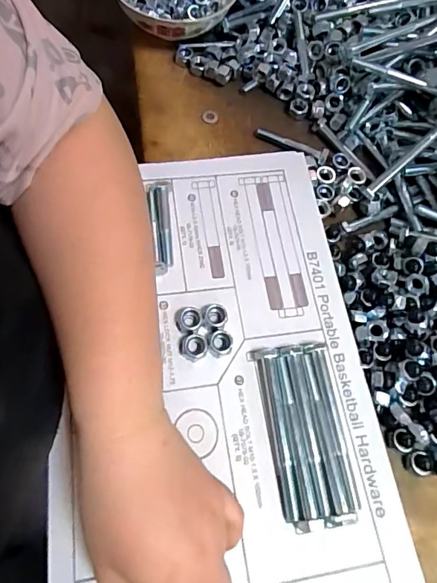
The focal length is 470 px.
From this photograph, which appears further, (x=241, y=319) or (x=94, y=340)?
(x=241, y=319)

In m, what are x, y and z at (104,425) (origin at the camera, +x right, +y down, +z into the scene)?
(-0.057, 0.065, 0.243)

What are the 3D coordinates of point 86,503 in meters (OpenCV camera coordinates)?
(-0.066, 0.103, 0.249)

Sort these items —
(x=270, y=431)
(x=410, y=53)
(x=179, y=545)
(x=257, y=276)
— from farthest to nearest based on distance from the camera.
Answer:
1. (x=410, y=53)
2. (x=257, y=276)
3. (x=270, y=431)
4. (x=179, y=545)

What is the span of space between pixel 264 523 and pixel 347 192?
0.268m

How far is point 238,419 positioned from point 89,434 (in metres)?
0.124

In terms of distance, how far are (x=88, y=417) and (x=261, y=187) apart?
24.2 cm

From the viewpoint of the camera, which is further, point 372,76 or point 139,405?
point 372,76

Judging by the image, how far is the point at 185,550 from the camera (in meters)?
0.239

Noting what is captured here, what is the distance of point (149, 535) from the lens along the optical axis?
0.237m

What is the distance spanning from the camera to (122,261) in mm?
251

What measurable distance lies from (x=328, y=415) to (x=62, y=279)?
20.4 centimetres

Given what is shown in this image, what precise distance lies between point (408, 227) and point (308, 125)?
13.9cm

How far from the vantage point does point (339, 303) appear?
378mm

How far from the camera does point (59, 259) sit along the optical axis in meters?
0.249

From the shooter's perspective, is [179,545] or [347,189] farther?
[347,189]

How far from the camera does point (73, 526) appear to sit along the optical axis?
301 mm

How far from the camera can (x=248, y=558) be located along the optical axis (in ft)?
1.029

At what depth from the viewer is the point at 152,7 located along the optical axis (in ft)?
1.349

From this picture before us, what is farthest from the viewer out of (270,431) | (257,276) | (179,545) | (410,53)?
(410,53)

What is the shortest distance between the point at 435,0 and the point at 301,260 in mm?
307

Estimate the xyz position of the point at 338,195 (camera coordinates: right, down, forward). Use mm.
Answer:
(108, -88, 417)

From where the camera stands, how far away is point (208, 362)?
0.346m
